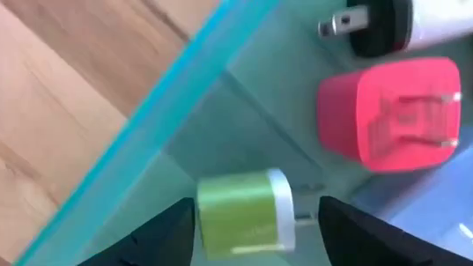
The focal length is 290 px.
**Is the white plug's pixel x-coordinate greater than half the image width?**
yes

**Would cropping away the right half of this picture keep the white plug in view?**
no

**Cropping in from just one edge, from which edge, bottom or top, would the white plug survive longer than the pink plug block at pixel (392, 111)?**
bottom

